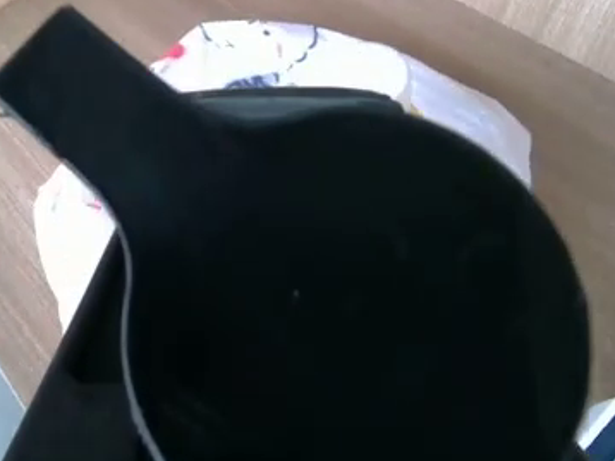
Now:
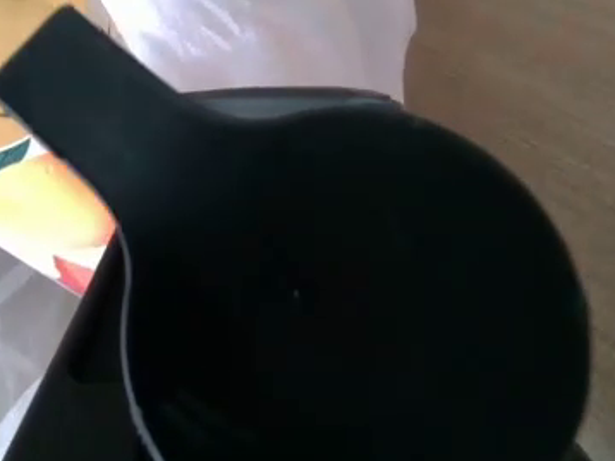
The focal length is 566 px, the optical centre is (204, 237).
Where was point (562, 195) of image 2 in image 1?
[603, 271]
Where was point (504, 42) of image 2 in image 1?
[567, 173]
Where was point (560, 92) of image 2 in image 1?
[601, 210]
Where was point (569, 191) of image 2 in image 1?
[607, 270]
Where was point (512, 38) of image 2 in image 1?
[572, 172]
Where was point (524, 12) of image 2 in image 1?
[579, 157]
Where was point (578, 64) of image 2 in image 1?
[611, 194]
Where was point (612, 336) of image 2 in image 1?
out of view
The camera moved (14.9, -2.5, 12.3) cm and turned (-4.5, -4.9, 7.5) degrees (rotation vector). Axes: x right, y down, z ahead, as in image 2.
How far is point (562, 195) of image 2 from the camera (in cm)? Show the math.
Match in image 1: (603, 271)
Lens distortion: small
Corrected for the turn = (603, 271) rotated by (4.5, 4.9, -7.5) degrees = (679, 168)
Shift in x = 679 − 562 = 117 px
Pixels from centre = 679 − 204 = 475 px
Depth = (focal length × move right − pixels from centre × move ahead) ÷ shift = (566 × 14.9 − 475 × 12.3) ÷ 117 = (8433.4 − 5842.5) ÷ 117 = 2590.9 ÷ 117 = 22.1 cm
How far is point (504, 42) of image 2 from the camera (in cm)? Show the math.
Match in image 1: (567, 173)
Lens distortion: small
Corrected for the turn = (567, 173) rotated by (4.5, 4.9, -7.5) degrees = (630, 68)
Shift in x = 630 − 504 = 126 px
Pixels from centre = 630 − 204 = 426 px
Depth = (focal length × move right − pixels from centre × move ahead) ÷ shift = (566 × 14.9 − 426 × 12.3) ÷ 126 = (8433.4 − 5239.8) ÷ 126 = 3193.6 ÷ 126 = 25.3 cm
